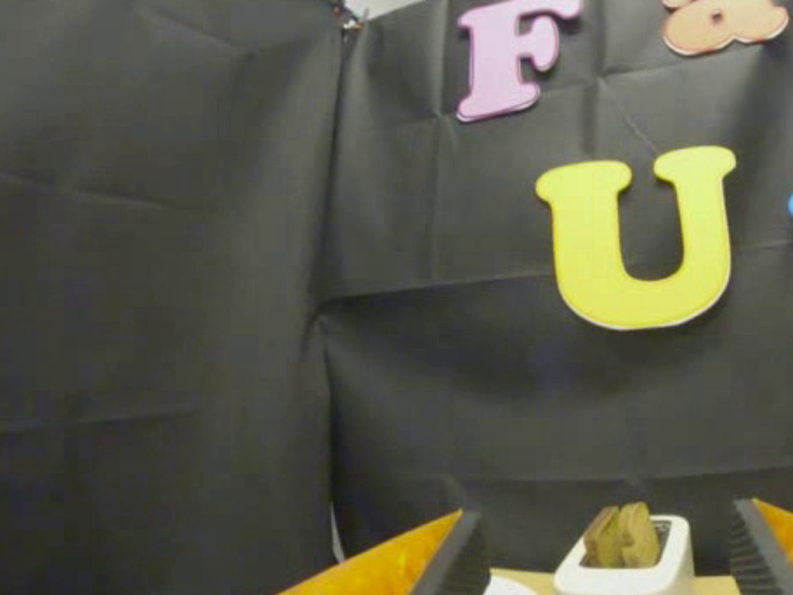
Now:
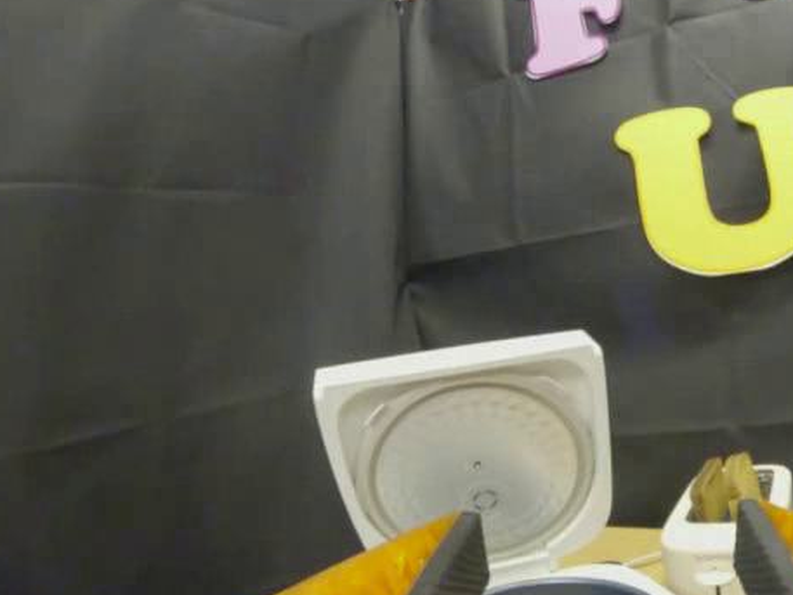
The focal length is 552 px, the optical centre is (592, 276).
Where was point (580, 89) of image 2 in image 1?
[508, 134]
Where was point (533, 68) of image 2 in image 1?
[464, 111]
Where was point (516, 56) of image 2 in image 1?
[449, 97]
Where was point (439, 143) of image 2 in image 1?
[364, 176]
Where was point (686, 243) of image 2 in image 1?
[596, 296]
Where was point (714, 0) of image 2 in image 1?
[648, 55]
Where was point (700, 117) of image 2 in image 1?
[621, 171]
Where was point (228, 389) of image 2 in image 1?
[134, 405]
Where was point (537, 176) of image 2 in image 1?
[455, 217]
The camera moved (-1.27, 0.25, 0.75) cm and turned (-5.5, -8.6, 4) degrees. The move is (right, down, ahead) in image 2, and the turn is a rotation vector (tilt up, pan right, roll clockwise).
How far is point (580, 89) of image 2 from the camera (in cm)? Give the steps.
Same point in image 1: (508, 134)
Lens distortion: too large to triangulate
Depth by eye: about 99.9 cm
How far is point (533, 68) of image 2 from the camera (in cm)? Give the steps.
Same point in image 1: (464, 111)
Lens distortion: too large to triangulate
Depth by eye: about 105.8 cm
